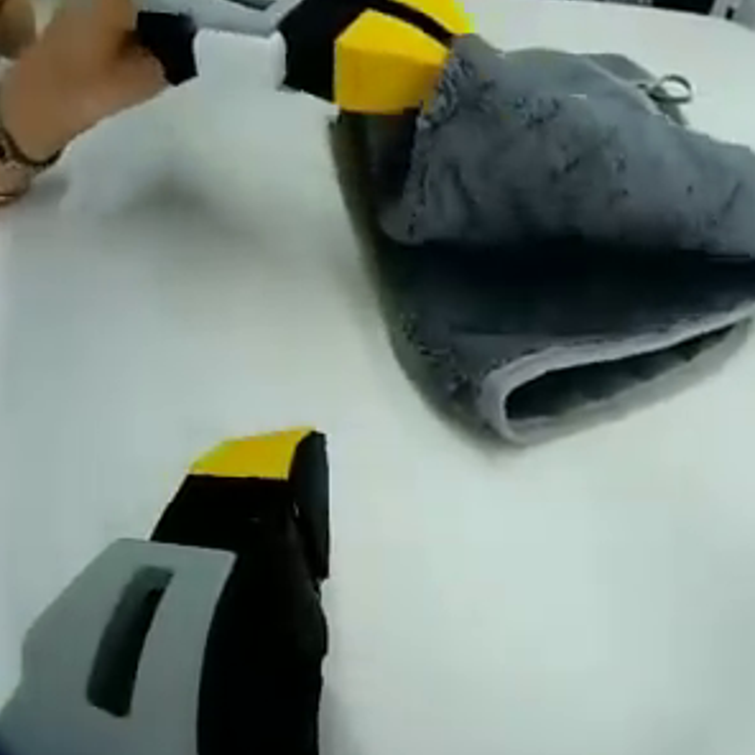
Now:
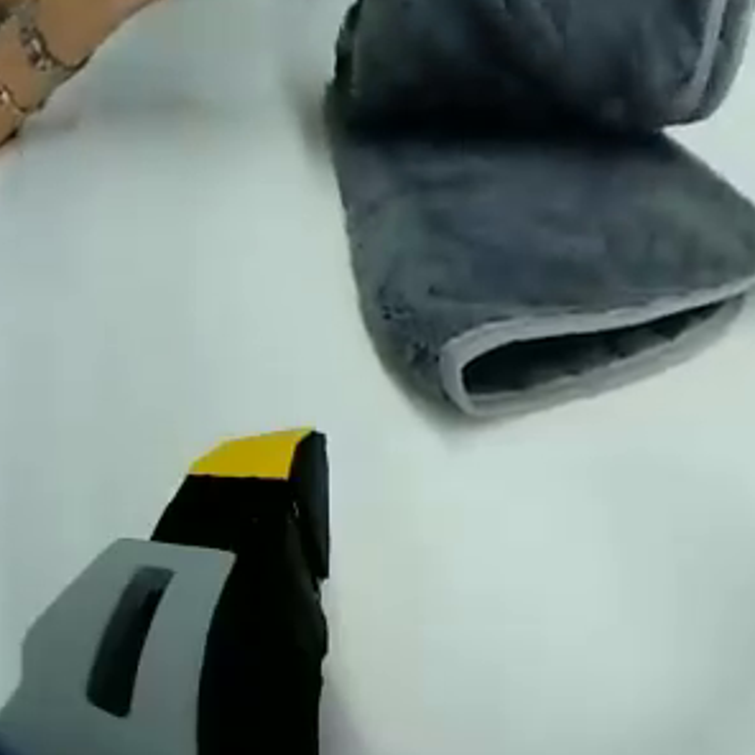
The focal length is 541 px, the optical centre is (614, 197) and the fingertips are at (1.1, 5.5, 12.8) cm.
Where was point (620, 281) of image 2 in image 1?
[640, 309]
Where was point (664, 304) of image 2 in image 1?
[681, 330]
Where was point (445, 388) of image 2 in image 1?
[486, 418]
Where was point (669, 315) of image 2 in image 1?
[686, 339]
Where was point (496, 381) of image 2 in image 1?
[532, 409]
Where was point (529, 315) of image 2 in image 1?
[559, 345]
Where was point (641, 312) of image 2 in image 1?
[660, 338]
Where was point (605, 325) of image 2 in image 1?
[629, 352]
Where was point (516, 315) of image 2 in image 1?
[548, 346]
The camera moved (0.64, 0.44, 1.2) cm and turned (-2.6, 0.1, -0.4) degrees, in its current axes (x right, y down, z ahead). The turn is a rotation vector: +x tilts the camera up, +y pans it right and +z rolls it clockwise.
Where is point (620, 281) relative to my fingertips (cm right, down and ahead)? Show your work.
Match in image 1: (640, 309)
Lens distortion: small
Corrected for the turn = (640, 309) rotated by (2.6, -0.1, 0.4) degrees = (638, 284)
Disparity in x = 638 - 620 = 18 px
Pixels from centre = 638 - 614 = 24 px
Depth = (focal length × move right - pixels from centre × move ahead) / disparity = (541 × 0.64 - 24 × 1.2) / 18 = (346.24 - 28.8) / 18 = 317.44 / 18 = 17.6 cm
Right of the camera = (x - centre x) × depth / focal length = (620 - 614) × 17.6 / 541 = 0.2 cm
Down from the camera = (y - centre y) × depth / focal length = (281 - 197) × 17.6 / 541 = 2.7 cm
Offset = (right, down, depth) - fingertips = (0.2, 2.7, 17.6) - (1.1, 5.5, 12.8) = (-0.9, -2.8, 4.8) cm
If I closed now, would that point be between the fingertips? no
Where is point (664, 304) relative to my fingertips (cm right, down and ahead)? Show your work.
Match in image 1: (681, 330)
Lens distortion: too large to triangulate
Depth ≈ 16.7 cm
Right of the camera = (x - centre x) × depth / focal length = (664 - 614) × 16.7 / 541 = 1.5 cm
Down from the camera = (y - centre y) × depth / focal length = (304 - 197) × 16.7 / 541 = 3.3 cm
Offset = (right, down, depth) - fingertips = (1.5, 3.3, 16.7) - (1.1, 5.5, 12.8) = (0.4, -2.2, 3.9) cm
If I closed now, would that point be between the fingertips? no
